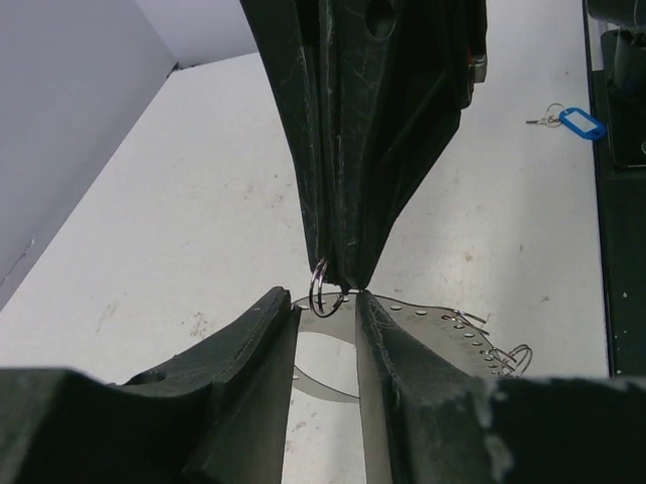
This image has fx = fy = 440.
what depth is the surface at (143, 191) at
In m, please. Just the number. 0.638
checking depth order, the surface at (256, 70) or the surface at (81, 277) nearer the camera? surface at (81, 277)
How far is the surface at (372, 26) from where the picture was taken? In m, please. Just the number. 0.117
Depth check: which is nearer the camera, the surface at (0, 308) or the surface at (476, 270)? surface at (476, 270)
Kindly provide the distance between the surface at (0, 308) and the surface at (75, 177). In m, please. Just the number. 0.236
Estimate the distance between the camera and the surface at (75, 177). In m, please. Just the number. 0.735
